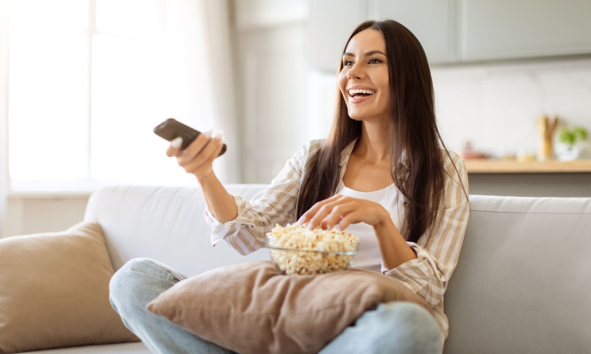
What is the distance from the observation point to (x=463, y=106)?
3.88m

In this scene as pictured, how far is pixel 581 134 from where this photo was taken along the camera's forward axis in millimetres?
3514

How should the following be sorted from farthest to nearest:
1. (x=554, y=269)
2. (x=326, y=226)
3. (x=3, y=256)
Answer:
(x=3, y=256) > (x=554, y=269) > (x=326, y=226)

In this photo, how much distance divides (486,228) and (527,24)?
2.33 m

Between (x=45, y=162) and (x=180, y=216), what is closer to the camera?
(x=180, y=216)

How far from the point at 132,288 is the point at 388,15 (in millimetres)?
3013

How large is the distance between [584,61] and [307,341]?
10.8ft

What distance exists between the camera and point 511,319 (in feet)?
4.70

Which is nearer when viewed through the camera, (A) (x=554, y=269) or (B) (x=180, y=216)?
(A) (x=554, y=269)

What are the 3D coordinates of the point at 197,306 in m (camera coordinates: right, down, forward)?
(-0.18, 0.23, 1.04)

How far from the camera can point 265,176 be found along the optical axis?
14.9 feet

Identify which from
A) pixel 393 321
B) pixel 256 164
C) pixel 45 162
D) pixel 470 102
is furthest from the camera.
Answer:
pixel 256 164

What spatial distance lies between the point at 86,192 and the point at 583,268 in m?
2.75

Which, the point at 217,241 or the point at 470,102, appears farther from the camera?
the point at 470,102

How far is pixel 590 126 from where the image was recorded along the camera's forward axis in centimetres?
357

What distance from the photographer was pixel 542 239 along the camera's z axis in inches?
57.2

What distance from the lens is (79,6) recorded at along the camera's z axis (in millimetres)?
3395

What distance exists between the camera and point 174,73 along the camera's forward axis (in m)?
3.88

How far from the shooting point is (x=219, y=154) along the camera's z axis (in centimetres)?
127

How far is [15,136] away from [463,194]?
2.55 meters

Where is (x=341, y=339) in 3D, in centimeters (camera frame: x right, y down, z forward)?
(8, 27, 96)

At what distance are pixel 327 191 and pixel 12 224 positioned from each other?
211 cm

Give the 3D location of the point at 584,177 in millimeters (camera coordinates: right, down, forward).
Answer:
(1634, 4, 3262)
